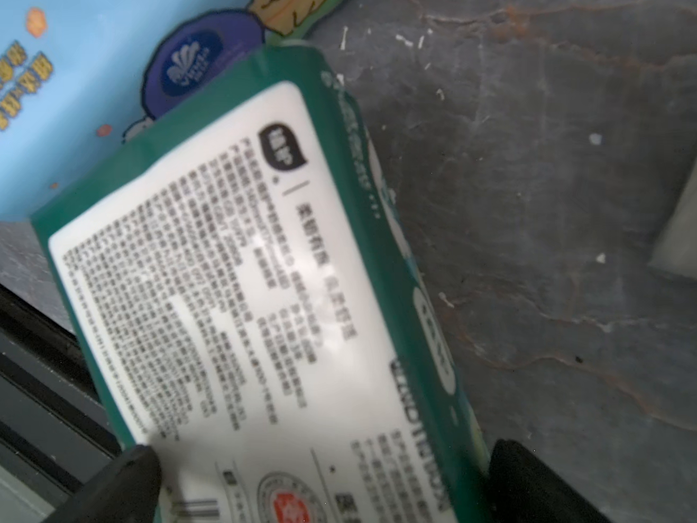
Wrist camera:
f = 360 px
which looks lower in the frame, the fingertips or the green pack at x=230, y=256 In the frame, the fingertips appear lower than the green pack at x=230, y=256.
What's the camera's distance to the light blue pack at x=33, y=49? I'd say 8.5 centimetres.
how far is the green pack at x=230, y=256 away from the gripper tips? 5.9 centimetres, roughly.
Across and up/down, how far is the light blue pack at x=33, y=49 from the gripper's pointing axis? Shift 7.1 centimetres to the left and 9.2 centimetres up.
